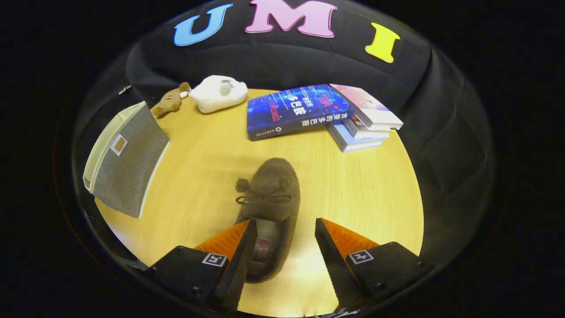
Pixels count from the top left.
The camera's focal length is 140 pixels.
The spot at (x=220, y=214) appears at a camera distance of 23.2 cm.
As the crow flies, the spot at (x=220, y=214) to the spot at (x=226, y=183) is 7.4 cm.
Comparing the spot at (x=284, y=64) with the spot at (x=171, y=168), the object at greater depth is the spot at (x=284, y=64).
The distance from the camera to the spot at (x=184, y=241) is 18.5 cm.
